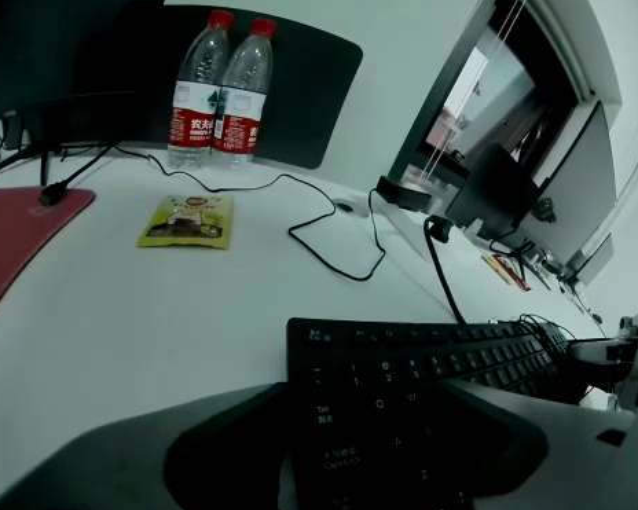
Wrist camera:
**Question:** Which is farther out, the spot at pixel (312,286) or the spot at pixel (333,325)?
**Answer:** The spot at pixel (312,286).

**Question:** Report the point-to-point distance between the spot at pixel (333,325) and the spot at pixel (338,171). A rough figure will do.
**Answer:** Approximately 57 centimetres.

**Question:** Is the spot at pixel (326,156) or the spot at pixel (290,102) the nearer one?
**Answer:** The spot at pixel (290,102).

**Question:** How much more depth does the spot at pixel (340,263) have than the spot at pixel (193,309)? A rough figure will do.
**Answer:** Approximately 8 centimetres.

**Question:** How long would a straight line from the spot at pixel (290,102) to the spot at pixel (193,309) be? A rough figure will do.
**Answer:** Approximately 34 centimetres.

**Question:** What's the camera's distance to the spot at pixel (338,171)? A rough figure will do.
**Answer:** Approximately 60 centimetres.

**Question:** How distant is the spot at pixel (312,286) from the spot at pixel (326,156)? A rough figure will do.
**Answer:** Approximately 50 centimetres.

